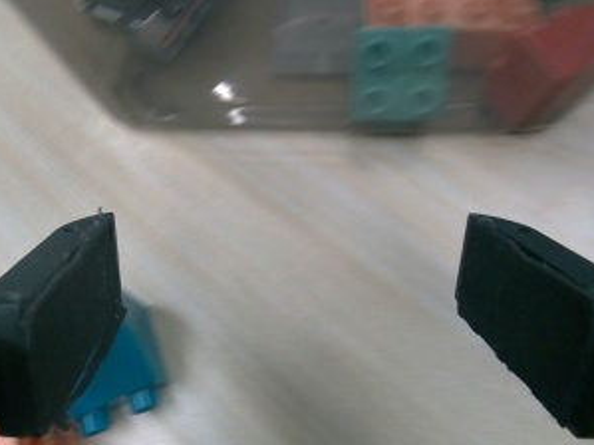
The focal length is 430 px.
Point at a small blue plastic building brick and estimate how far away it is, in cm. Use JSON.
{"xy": [402, 52], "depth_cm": 14.6}
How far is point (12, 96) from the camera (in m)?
0.212
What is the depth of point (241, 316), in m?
0.149
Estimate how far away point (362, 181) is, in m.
0.166
